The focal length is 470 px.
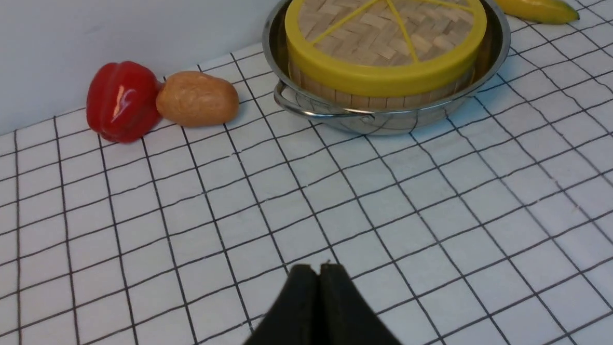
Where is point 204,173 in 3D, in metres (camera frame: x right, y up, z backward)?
(-0.110, -0.001, -0.508)

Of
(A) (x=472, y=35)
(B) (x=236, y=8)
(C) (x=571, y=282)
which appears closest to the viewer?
(C) (x=571, y=282)

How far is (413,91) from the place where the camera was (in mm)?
465

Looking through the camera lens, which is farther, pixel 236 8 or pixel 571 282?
pixel 236 8

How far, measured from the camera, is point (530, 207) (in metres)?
0.455

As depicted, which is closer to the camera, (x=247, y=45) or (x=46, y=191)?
(x=46, y=191)

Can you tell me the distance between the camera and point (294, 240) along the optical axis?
1.470 feet

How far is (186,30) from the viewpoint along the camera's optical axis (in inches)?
23.51

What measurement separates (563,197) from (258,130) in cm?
32.7

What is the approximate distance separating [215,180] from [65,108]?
241mm

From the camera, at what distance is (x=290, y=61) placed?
0.516 metres

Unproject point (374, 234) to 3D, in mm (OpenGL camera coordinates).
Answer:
(65, -59, -448)

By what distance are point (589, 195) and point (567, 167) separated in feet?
0.124

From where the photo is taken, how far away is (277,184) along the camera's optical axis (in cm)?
49.2

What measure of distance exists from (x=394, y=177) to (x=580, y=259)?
0.183m

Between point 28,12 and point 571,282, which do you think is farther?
point 28,12

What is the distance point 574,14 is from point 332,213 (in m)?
0.434

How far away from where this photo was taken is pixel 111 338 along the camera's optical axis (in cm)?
40.1

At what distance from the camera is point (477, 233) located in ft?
1.446

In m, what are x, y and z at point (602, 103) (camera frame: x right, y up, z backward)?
(0.336, 0.078, -0.534)

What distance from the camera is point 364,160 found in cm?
50.5

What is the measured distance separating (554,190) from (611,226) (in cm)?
5.8

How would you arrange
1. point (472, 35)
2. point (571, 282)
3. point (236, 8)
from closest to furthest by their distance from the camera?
point (571, 282) → point (472, 35) → point (236, 8)
